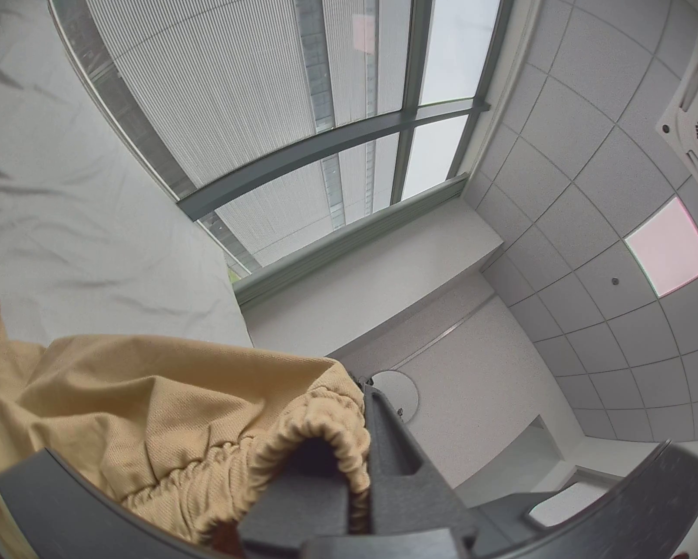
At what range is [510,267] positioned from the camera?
2283mm

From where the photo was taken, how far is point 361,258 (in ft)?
7.319

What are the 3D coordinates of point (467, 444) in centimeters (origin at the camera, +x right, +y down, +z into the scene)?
(138.9, 196.6, 210.9)

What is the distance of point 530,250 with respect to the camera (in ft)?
6.300

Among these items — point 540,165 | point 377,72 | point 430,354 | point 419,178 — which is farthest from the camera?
point 430,354

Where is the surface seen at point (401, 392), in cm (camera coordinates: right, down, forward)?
(59.4, 129.6, 239.6)

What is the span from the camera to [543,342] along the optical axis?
2.241 metres

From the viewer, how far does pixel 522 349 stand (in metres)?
2.440

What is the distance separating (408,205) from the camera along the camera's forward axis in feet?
6.981

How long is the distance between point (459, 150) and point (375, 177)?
3.491 feet

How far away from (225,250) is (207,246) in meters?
0.321

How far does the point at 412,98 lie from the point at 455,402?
118.66 inches

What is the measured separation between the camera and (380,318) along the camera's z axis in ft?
6.601

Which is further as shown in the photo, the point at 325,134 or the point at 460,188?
the point at 460,188

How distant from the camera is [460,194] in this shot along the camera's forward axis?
246.9 centimetres

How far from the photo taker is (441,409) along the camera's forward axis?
89.90 inches

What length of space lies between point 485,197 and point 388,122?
4.877ft

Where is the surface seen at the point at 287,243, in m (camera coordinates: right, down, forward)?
(-0.519, -0.300, 1.844)

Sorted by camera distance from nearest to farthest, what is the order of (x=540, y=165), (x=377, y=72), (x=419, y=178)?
(x=377, y=72) < (x=540, y=165) < (x=419, y=178)

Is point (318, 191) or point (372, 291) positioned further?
point (372, 291)

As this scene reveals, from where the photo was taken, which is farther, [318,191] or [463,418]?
[463,418]

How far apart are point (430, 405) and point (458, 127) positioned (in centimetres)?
293.4

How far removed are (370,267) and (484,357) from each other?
1.847 m
